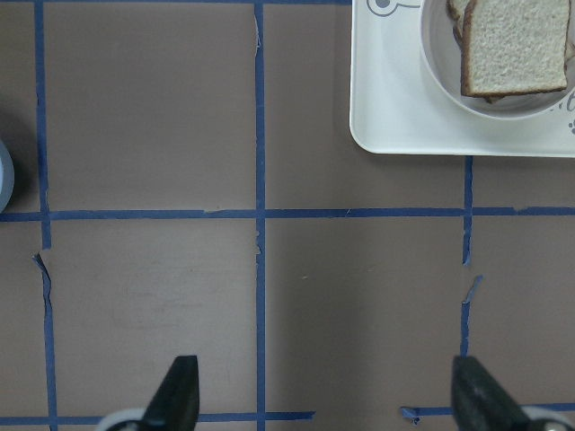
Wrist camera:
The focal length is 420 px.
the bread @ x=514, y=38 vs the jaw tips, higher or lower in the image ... higher
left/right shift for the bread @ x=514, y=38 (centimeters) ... right: 22
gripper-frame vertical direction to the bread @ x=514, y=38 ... up
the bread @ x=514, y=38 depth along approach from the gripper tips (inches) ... 12
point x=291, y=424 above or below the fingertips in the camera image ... below
